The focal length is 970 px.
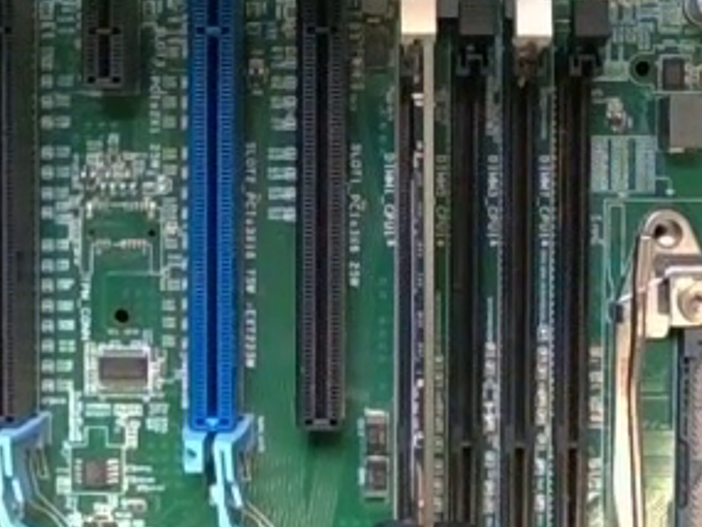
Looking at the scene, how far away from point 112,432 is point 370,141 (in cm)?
7.8

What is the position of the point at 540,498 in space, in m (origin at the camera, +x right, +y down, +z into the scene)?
(0.037, 0.046, 0.195)

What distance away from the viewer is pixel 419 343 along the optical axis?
0.629ft

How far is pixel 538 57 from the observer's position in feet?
0.580

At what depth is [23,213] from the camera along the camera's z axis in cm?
19.1

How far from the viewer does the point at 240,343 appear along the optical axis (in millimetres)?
194

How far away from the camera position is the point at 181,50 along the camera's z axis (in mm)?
190

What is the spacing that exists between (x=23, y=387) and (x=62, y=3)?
2.99 inches

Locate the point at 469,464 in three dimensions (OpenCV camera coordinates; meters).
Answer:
(0.023, 0.039, 0.194)

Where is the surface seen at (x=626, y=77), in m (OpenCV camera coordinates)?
(0.054, -0.037, 0.188)

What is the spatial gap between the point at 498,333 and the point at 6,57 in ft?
0.358

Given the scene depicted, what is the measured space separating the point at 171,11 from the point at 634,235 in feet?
0.333

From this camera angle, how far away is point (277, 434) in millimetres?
196

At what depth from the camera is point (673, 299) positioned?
0.189 meters

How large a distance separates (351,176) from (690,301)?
0.231ft

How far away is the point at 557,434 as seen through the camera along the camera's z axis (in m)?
0.194

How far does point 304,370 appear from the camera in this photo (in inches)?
7.51
